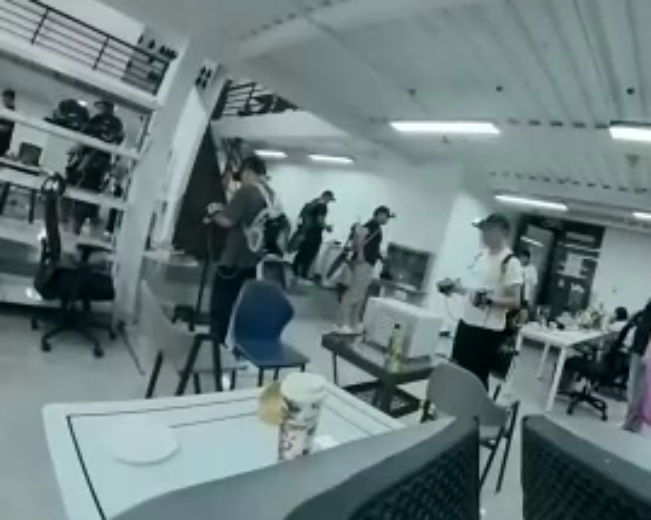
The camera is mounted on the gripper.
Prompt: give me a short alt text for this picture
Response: people in caps and backpacks standing around a bright indoor workspace with tables and chairs.

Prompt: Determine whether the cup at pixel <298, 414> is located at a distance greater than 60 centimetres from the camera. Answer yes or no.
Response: yes

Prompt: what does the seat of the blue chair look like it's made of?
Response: probably molded plastic

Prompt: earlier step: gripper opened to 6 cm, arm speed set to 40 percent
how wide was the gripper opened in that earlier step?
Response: 6 cm

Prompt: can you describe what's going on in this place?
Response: it's a bright, open workspace with white walls, strip lights on the ceiling and shelving on the left. several people are standing around, some wearing caps and backpacks, and at least one is holding some handheld gear. there are tables and chairs scattered about the room.

